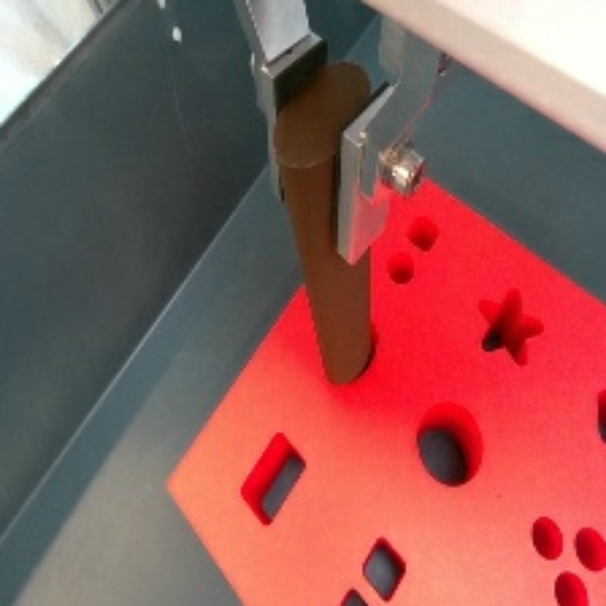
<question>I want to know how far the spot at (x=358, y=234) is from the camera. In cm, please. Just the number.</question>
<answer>13.1</answer>
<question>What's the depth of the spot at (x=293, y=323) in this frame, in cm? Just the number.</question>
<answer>27.6</answer>
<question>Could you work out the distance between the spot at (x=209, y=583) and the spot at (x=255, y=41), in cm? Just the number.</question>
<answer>25.3</answer>
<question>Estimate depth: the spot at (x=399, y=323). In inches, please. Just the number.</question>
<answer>10.4</answer>
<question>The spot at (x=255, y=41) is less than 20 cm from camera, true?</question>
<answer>Yes.</answer>
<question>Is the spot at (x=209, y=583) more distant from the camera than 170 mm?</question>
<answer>Yes.</answer>
